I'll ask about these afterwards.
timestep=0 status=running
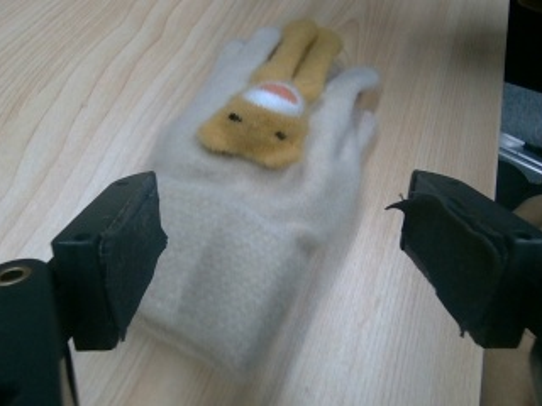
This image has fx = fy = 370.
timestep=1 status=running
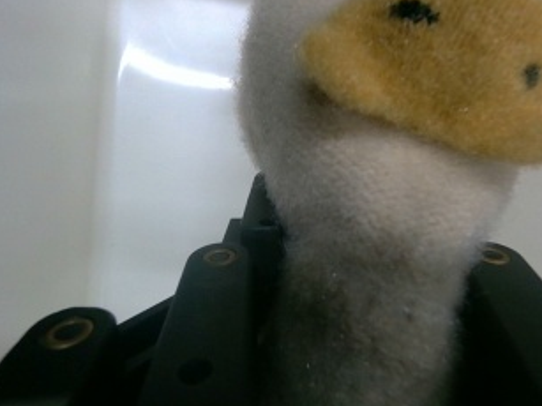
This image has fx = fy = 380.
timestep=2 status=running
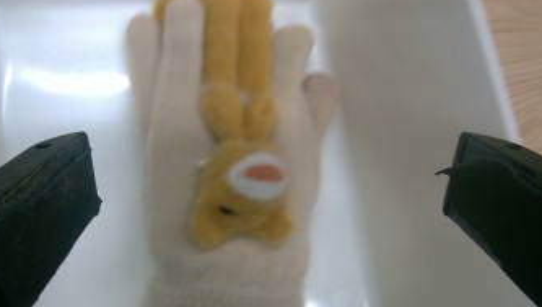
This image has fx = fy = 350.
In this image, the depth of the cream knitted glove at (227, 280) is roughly 13.5 cm.
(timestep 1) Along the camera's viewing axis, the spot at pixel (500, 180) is 6.2 cm out.
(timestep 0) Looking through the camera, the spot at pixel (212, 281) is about 13.2 cm away.
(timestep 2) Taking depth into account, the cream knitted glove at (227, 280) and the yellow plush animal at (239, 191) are 3.4 cm apart.
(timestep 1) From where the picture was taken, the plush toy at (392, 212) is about 6.0 cm away.
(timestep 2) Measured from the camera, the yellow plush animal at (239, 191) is 13.4 cm away.
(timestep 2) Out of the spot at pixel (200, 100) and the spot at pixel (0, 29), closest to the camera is the spot at pixel (200, 100).
